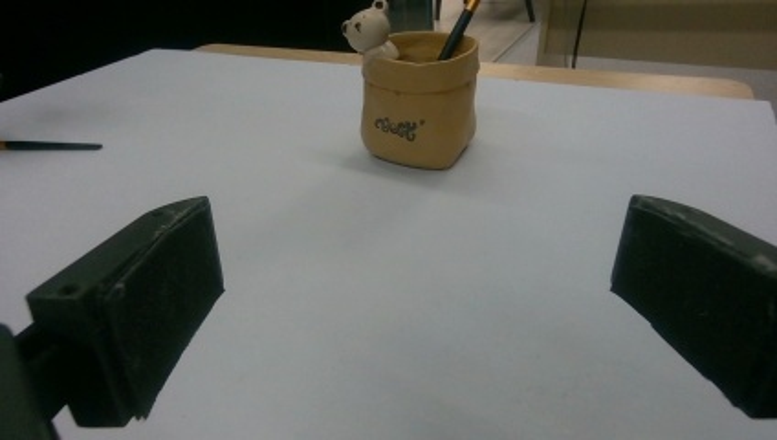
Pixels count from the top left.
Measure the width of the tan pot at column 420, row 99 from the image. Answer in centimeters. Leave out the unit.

7.5

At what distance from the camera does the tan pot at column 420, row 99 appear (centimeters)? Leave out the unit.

25.2

